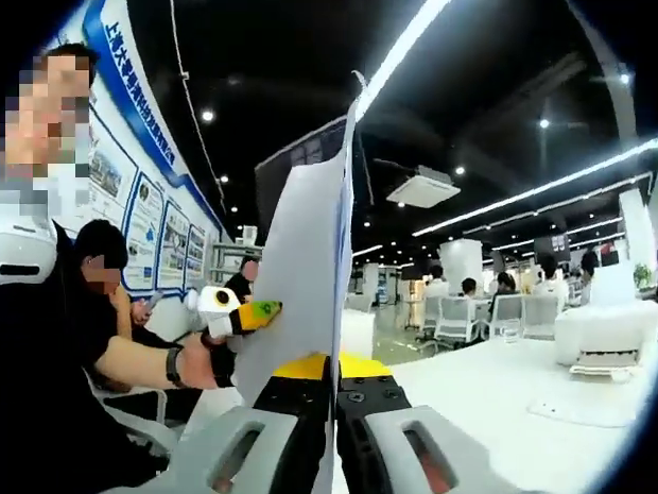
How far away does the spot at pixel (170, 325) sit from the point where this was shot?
Around 236 cm

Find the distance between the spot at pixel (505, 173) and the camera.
Around 275 cm

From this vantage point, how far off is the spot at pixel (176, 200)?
Around 245 cm

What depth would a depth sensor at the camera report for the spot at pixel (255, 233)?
Around 480 cm

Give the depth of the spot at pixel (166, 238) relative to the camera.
Around 225 cm

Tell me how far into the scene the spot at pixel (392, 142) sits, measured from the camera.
Around 270 cm

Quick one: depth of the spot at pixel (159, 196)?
Around 194 cm

